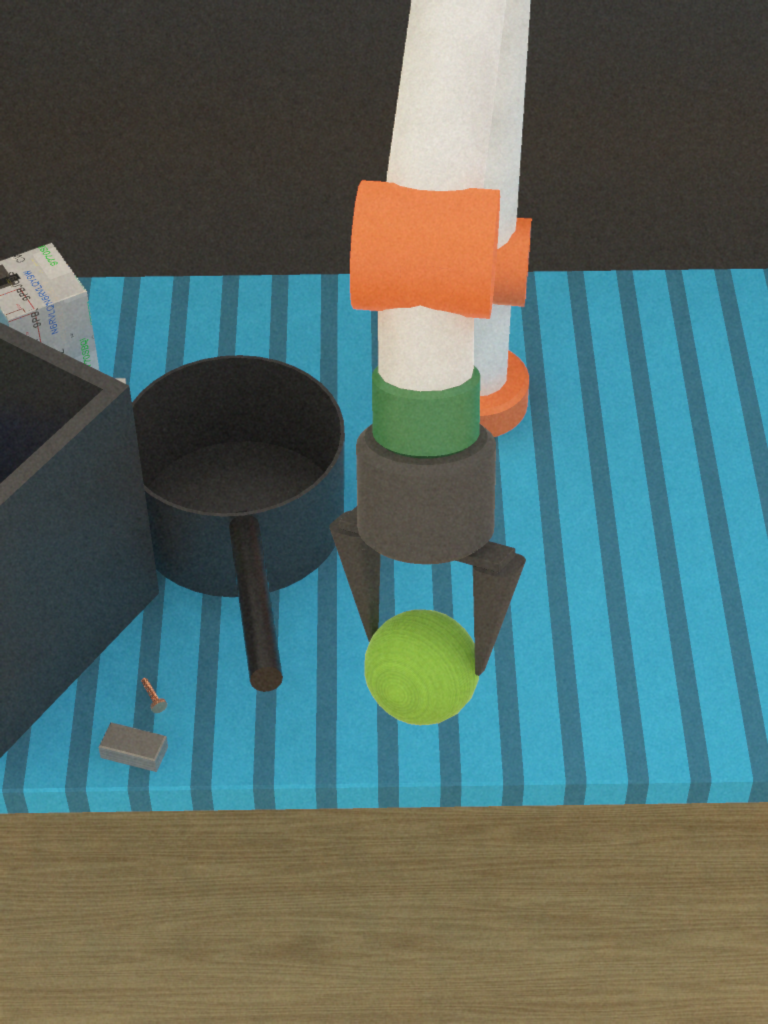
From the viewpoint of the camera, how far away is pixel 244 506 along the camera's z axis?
4.933ft

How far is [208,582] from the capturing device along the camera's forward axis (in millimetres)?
1436

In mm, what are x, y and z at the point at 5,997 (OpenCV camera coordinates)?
(-412, 529, 2070)

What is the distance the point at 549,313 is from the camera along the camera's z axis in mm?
1660

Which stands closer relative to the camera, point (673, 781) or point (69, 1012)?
point (673, 781)

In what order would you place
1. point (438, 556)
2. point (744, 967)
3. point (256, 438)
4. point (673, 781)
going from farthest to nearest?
point (744, 967), point (256, 438), point (673, 781), point (438, 556)

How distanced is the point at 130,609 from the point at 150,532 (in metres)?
0.065

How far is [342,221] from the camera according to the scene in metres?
1.918

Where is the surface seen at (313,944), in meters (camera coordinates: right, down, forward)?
(-0.078, 0.481, 2.112)

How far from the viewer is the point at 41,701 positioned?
1.365 metres

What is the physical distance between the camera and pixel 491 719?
1369 millimetres

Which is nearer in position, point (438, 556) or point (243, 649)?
point (438, 556)

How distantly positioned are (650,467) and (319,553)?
285 mm

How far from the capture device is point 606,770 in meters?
1.339

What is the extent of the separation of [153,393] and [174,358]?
0.518 feet

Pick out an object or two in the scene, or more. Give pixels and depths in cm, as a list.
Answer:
- block (133, 747): 133.5 cm
- pot (233, 465): 153.4 cm

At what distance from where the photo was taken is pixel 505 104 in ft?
4.430

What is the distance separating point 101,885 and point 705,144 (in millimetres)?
1055
